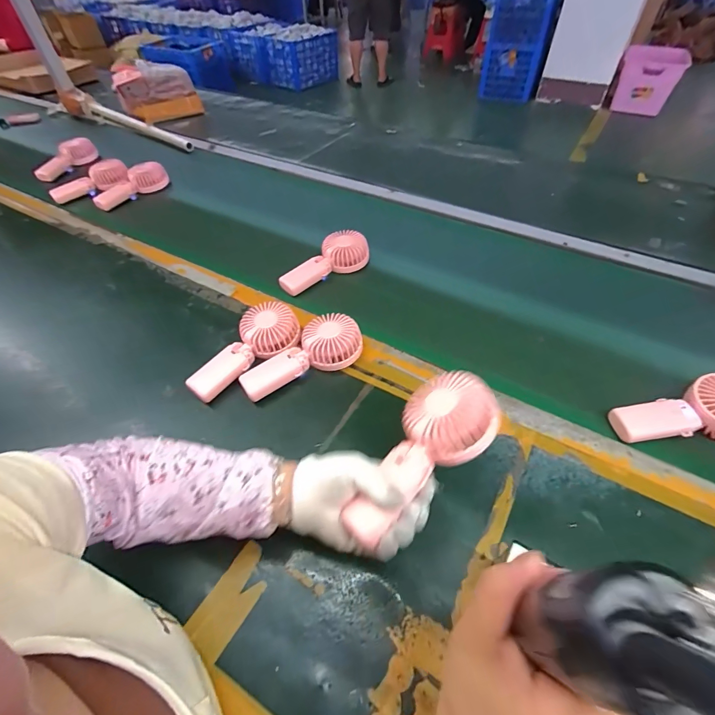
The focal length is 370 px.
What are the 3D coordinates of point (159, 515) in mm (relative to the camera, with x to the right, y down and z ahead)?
(-188, 150, 355)

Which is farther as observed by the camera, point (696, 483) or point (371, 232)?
point (371, 232)

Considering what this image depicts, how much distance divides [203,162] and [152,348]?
0.704 m

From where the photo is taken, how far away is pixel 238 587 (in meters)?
0.377

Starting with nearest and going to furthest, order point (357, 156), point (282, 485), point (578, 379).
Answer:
point (282, 485) → point (578, 379) → point (357, 156)

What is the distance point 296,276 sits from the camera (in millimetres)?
673

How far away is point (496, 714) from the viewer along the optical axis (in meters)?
0.169

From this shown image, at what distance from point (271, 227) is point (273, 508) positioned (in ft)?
2.111

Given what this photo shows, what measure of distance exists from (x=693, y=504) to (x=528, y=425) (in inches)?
7.12

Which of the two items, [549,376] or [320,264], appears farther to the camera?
[320,264]

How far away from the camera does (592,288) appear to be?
0.669 m

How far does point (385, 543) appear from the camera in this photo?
0.338 metres

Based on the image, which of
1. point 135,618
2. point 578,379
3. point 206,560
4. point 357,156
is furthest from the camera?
point 357,156

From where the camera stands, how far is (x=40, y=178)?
933mm

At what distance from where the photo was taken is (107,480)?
0.323m

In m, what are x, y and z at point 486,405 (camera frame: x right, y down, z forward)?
(0.121, 0.045, 0.349)

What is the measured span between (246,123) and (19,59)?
994 millimetres

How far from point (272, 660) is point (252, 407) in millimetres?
285

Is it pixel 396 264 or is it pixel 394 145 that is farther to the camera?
pixel 394 145

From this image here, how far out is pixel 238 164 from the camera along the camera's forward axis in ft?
3.312

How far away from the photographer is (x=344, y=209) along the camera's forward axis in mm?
834

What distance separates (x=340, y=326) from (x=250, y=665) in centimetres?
38.7

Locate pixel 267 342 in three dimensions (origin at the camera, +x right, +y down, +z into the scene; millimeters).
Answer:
(-133, -22, 553)
